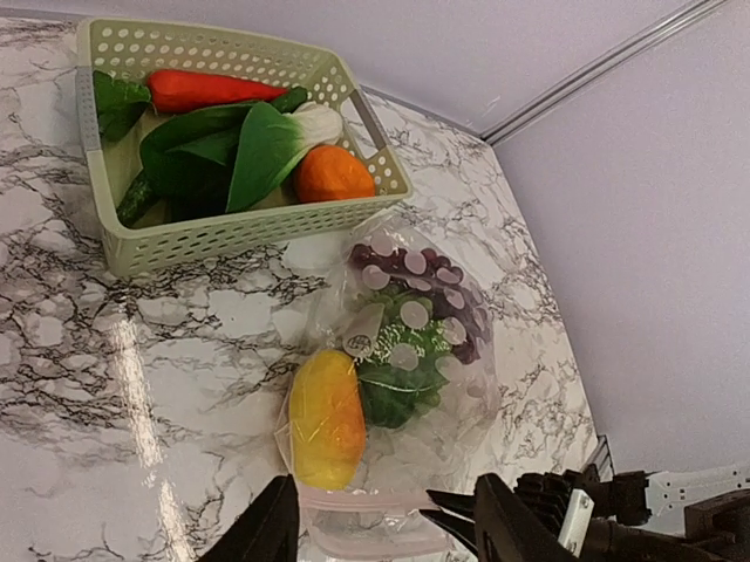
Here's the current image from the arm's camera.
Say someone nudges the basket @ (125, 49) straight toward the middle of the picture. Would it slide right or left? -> right
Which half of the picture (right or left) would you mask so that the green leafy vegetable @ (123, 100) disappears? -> left
